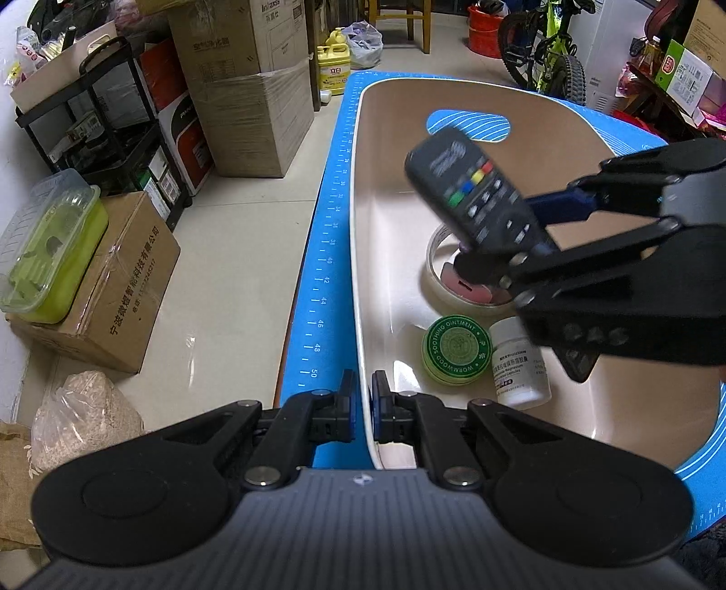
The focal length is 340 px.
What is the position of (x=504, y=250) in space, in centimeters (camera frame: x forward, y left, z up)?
(14.9, -6.7, 2.2)

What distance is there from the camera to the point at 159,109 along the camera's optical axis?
69.7 centimetres

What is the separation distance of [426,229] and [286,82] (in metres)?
0.822

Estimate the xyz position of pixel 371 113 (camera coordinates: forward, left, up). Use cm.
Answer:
(24.1, -0.6, 14.5)

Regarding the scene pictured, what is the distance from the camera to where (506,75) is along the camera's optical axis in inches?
59.84

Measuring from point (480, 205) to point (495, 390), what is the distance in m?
0.133

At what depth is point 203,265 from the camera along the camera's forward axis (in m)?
0.853

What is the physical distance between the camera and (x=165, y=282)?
0.802m

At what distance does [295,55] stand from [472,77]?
3.558 ft

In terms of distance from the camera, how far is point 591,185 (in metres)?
0.137

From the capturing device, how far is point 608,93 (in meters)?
1.044

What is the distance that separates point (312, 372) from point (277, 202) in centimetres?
83.7

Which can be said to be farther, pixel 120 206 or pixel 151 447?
pixel 120 206

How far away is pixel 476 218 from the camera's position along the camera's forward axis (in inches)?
6.10

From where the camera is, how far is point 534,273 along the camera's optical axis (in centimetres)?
10.9

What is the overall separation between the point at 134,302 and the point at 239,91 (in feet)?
1.990

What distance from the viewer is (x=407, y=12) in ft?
5.195

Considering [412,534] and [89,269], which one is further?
[89,269]

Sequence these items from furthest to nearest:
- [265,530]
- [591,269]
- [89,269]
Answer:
[89,269]
[591,269]
[265,530]

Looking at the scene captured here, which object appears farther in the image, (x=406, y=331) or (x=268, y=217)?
(x=268, y=217)

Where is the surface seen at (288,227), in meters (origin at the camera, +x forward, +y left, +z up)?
(0.921, 0.211, 0.196)

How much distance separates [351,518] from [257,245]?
906 mm

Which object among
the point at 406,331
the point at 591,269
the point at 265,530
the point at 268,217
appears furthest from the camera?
the point at 268,217
